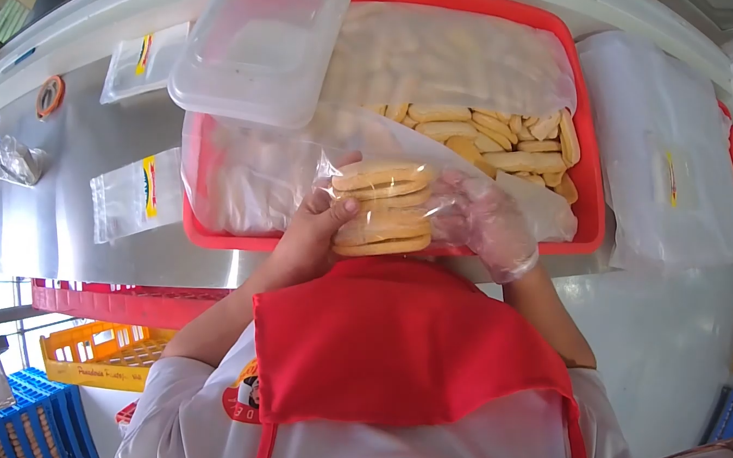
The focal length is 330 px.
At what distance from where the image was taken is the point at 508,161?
44.8 cm

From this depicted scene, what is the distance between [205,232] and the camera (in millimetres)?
403

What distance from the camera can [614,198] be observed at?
1.525 ft

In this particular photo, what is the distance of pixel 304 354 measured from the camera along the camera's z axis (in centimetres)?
21.7

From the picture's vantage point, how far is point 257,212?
0.41 metres

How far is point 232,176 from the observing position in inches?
16.32

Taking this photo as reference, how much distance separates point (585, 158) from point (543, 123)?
8.9 cm

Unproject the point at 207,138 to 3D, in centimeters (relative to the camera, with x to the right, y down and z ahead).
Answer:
(-21.4, -12.5, 40.3)

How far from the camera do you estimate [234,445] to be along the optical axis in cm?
16.2

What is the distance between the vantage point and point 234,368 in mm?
226

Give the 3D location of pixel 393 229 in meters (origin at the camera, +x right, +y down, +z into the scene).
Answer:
(0.027, 0.000, 0.325)

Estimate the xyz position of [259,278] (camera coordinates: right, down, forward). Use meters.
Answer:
(-0.109, 0.051, 0.329)

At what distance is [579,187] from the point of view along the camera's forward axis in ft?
1.50
